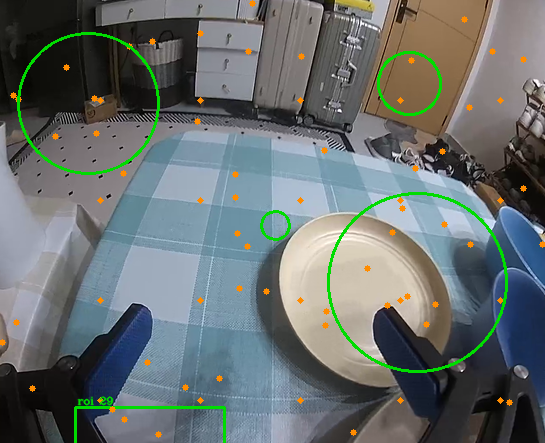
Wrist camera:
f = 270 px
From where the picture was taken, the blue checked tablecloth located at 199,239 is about 12 inches away.
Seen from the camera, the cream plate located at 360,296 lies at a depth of 11 inches.
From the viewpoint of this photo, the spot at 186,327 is 9 inches away.
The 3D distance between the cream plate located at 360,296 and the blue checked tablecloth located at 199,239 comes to 8 inches.
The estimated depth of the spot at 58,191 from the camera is 41 inches.
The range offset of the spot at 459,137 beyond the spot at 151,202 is 86 inches.
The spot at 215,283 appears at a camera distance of 11 inches.
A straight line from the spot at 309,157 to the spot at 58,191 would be 50 inches long.
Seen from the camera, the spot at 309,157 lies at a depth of 19 inches.
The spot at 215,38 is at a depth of 54 inches.
